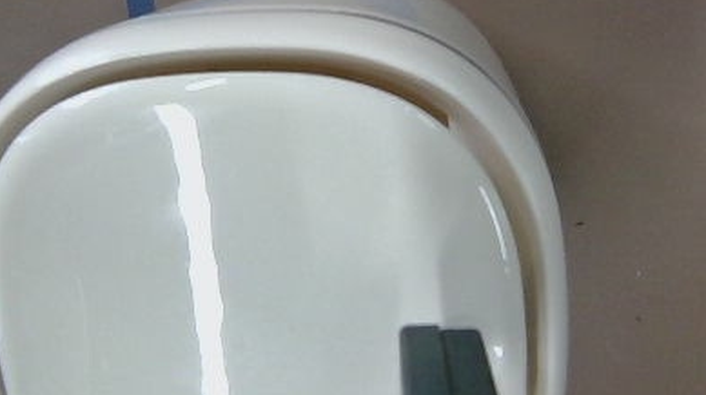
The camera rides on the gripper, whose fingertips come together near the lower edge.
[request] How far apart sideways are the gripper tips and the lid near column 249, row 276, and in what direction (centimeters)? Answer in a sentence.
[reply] The horizontal offset in the image from the tool tip to the lid near column 249, row 276 is 3.7 cm to the left.
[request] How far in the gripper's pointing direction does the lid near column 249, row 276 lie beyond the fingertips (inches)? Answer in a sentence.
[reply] Projected onto the approach axis, the distance from the fingertips to the lid near column 249, row 276 comes to 0.3 in.
